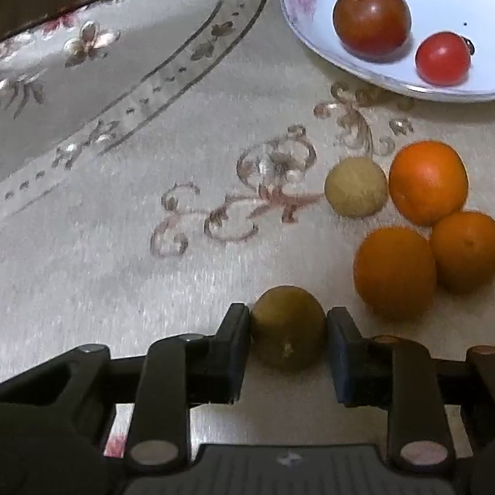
The estimated width of the pale round fruit at (354,184) is 1.0 inches.
In camera coordinates, the pale round fruit at (354,184) has a depth of 7.2 inches.
Measured from the camera, the farther of the brown-green round fruit at (285,317) and the small red tomato at (443,61) is the small red tomato.
